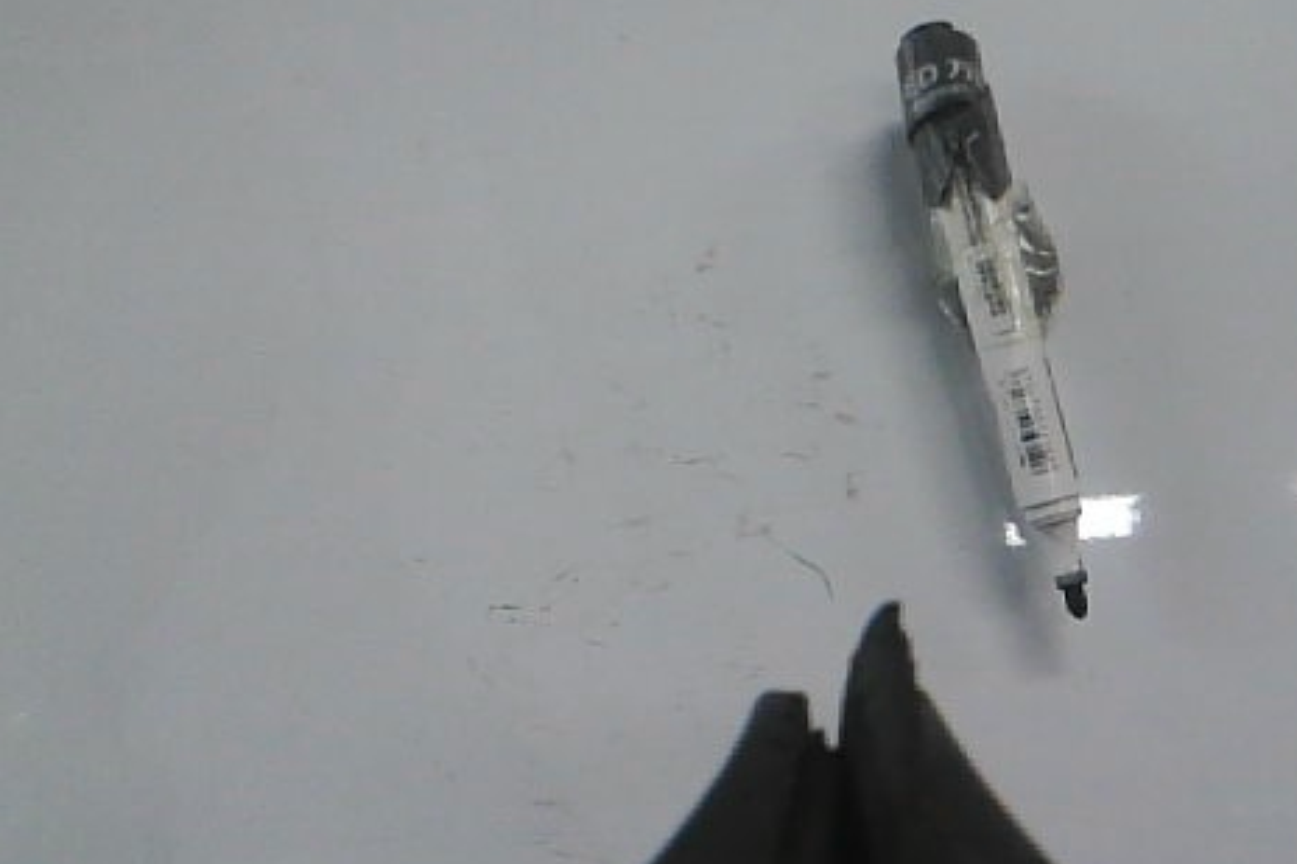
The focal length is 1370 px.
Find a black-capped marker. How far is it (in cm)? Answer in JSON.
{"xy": [993, 317], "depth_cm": 30.9}
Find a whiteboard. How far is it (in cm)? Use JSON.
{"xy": [375, 202], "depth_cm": 35.1}
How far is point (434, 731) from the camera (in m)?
0.327
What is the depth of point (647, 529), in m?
0.332
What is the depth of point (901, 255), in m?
0.339
